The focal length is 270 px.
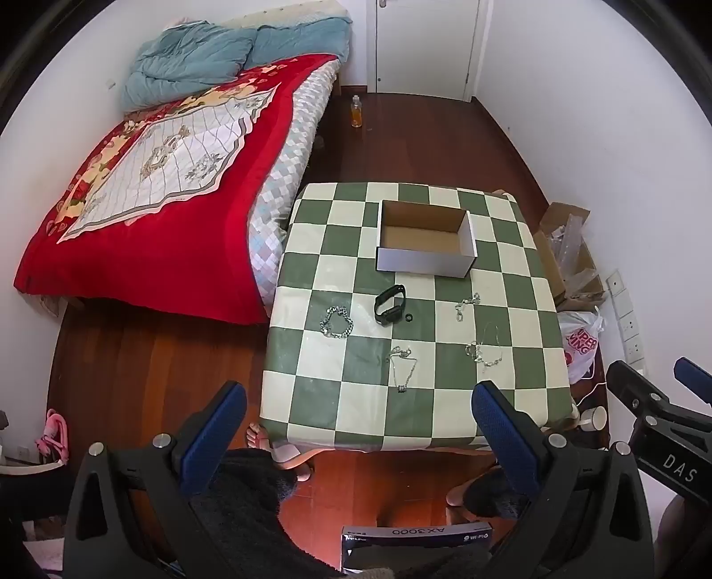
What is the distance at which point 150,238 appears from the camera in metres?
0.521

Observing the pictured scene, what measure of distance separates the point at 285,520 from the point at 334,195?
0.941 meters

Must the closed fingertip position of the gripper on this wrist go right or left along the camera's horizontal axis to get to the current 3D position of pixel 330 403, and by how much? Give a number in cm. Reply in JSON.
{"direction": "left", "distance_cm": 4.3}

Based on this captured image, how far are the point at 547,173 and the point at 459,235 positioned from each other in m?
1.100

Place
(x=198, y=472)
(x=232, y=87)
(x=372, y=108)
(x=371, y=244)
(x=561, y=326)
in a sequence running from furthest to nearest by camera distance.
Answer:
(x=372, y=108), (x=232, y=87), (x=561, y=326), (x=371, y=244), (x=198, y=472)

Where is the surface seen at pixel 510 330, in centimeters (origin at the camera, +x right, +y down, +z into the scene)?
(28.1, 5.2, 44.8)

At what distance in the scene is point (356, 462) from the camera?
2.359ft

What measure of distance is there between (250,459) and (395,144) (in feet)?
5.439

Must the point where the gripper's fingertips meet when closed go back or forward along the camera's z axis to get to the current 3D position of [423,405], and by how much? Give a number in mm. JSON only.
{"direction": "forward", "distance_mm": 267}

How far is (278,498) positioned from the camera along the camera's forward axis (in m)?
0.420

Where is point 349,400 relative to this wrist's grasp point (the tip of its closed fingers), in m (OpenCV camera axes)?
(-0.014, 0.117, 0.275)

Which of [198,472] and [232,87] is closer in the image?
[198,472]

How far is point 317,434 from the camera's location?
38.1cm

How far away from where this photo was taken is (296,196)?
2.202ft

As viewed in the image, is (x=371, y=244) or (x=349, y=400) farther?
(x=371, y=244)

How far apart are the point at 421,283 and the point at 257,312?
422 mm

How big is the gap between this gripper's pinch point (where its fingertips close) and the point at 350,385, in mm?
301

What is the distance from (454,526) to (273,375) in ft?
1.779

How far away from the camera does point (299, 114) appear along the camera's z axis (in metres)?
0.804

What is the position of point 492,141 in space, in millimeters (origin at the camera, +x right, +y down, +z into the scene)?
(943, -1128, 1506)

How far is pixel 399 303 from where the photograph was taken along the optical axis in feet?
1.569

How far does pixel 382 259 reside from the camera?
1.566 feet

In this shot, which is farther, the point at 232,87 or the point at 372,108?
the point at 372,108

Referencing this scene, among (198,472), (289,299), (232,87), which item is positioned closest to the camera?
(198,472)

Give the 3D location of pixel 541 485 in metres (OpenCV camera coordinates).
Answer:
(0.052, 0.052, 0.051)

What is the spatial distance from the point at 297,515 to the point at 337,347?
0.633 metres

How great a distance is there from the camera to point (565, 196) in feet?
3.139
